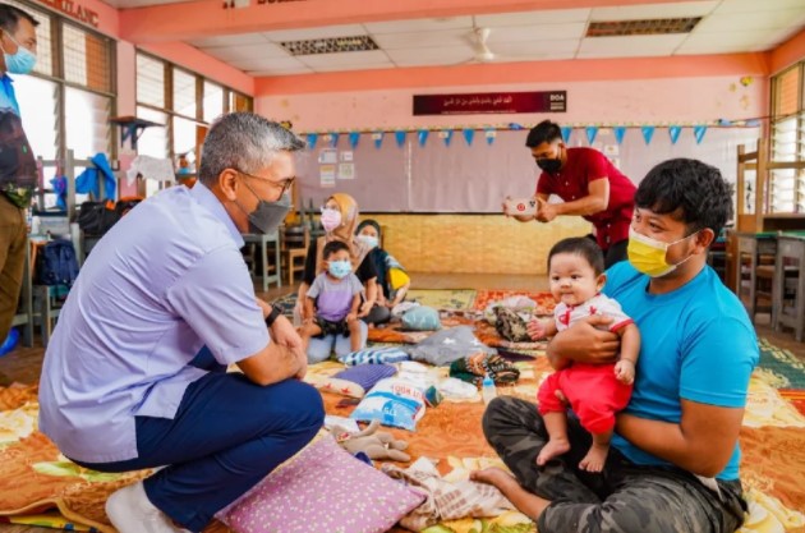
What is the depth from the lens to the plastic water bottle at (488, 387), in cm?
305.7
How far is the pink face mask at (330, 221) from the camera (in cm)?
416.8
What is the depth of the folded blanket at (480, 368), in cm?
328.3
